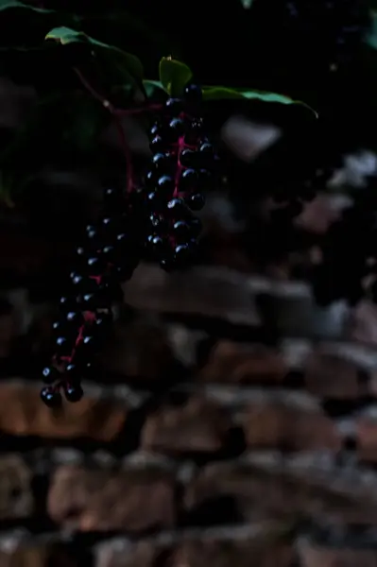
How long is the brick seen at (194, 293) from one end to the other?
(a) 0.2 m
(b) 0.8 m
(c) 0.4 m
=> (a)
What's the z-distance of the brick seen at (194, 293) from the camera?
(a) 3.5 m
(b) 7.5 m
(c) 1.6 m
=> (c)
